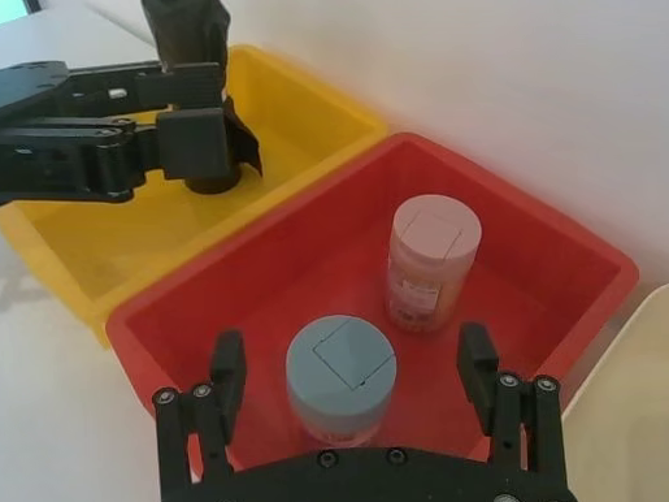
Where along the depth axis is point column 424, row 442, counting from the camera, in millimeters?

About 290 millimeters.

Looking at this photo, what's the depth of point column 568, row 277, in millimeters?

About 316 millimeters.

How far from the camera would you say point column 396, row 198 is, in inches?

About 15.4 inches.

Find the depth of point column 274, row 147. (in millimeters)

About 449 millimeters.

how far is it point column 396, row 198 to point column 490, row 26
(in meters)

About 0.138 meters.

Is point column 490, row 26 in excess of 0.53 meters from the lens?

No.

